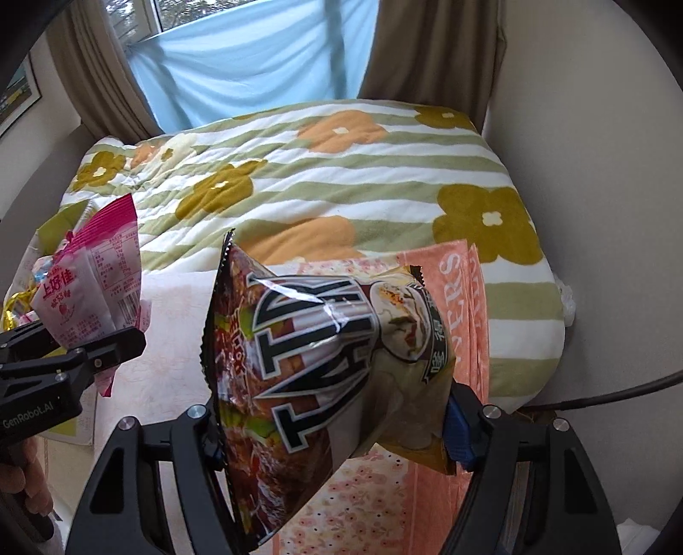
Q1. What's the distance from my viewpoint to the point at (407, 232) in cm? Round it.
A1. 52 centimeters

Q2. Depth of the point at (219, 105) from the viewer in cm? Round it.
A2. 102 centimeters

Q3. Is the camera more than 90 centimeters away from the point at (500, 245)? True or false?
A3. False

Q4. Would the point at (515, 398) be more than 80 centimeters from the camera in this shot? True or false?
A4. False

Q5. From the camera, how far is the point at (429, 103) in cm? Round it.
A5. 88 centimeters

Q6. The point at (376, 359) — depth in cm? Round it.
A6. 7 centimeters

